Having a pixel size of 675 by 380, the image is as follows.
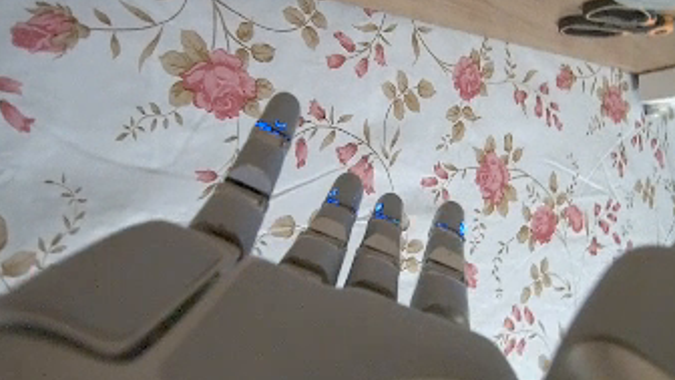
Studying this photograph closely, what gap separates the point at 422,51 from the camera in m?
0.502

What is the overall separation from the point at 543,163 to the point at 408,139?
0.219 meters

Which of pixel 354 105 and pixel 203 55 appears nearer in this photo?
pixel 203 55

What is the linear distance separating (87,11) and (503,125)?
17.54 inches

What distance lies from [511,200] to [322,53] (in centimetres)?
29.7

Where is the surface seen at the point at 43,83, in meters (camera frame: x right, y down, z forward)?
(-0.218, -0.074, 0.368)

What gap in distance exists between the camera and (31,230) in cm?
36.8

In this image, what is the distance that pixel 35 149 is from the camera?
1.207 feet

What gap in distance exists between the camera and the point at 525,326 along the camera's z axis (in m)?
0.568

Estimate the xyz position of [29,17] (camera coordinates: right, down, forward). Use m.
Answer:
(-0.225, -0.119, 0.363)

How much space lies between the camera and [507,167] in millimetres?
554

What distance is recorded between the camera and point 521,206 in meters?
0.565

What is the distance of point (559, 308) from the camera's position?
0.593 meters

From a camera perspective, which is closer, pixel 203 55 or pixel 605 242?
pixel 203 55

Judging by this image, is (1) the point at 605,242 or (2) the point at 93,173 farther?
(1) the point at 605,242

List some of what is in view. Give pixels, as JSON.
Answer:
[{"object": "scissors", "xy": [609, 15]}]

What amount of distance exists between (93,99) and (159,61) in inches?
2.27

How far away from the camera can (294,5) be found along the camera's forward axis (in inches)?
17.42
